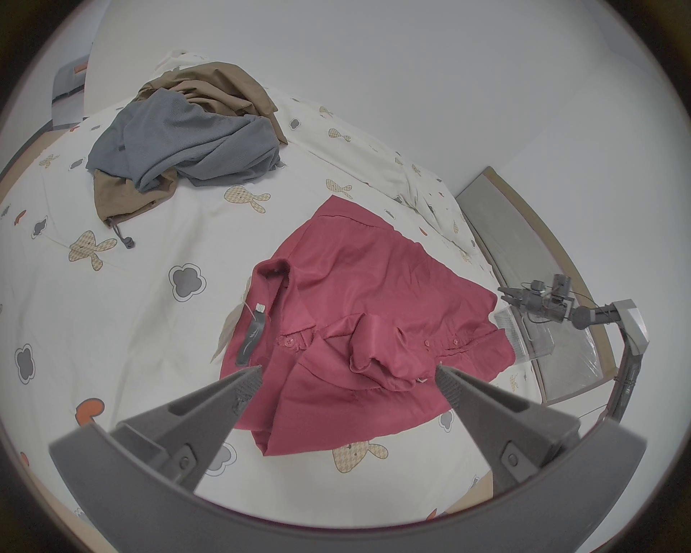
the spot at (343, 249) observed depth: 281 mm.
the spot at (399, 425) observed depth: 187 mm.
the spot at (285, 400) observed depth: 147 mm.
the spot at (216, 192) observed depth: 258 mm.
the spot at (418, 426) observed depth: 224 mm.
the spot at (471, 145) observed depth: 915 mm.
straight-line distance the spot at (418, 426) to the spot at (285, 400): 213 mm.
